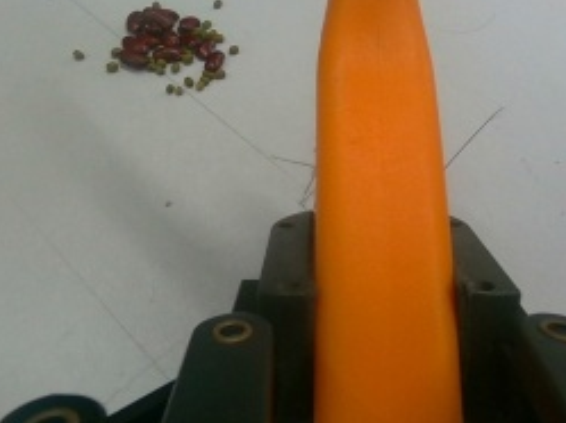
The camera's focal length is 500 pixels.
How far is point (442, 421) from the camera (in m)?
0.07
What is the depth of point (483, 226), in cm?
21.2
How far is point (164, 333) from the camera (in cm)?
17.9
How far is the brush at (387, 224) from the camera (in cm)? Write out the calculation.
Physical size ≈ 2.3 cm
Edges: (317, 227), (449, 223)
Size in pixels = √((449 − 317)² + (227 − 223)²) = 132 px
Distance = focal length × physical size ÷ size in pixels = 500 × 2.3 ÷ 132 = 8.7 cm
